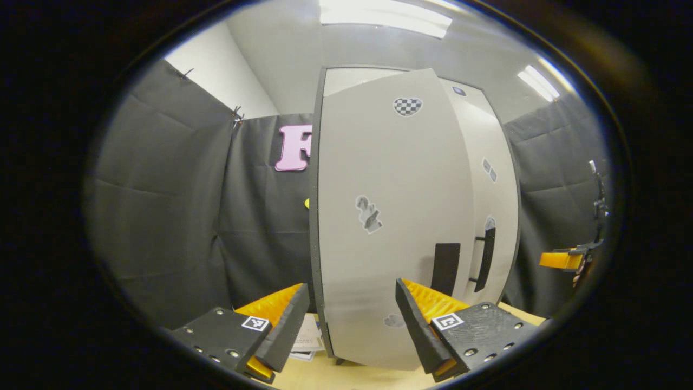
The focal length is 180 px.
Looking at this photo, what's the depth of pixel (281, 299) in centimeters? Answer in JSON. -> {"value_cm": 10.0}
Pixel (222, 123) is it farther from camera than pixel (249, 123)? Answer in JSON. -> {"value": false}
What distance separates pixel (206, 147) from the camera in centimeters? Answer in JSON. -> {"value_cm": 63.8}
